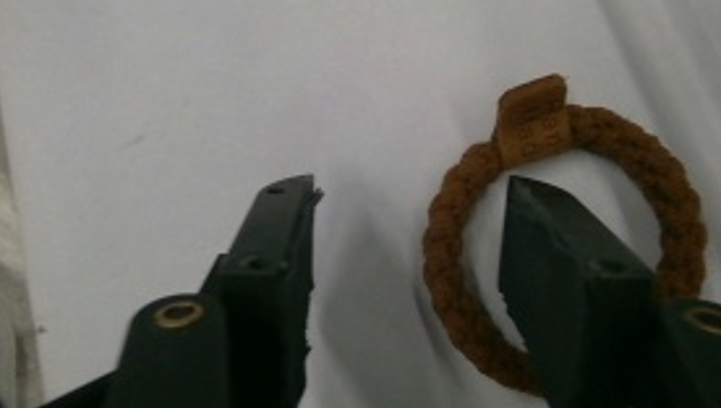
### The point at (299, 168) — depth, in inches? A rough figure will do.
5 in

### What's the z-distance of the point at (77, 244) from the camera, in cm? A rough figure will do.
13 cm

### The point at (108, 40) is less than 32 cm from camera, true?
yes

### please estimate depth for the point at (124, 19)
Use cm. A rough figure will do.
13 cm

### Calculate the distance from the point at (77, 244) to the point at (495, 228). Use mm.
91 mm

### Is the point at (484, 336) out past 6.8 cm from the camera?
yes

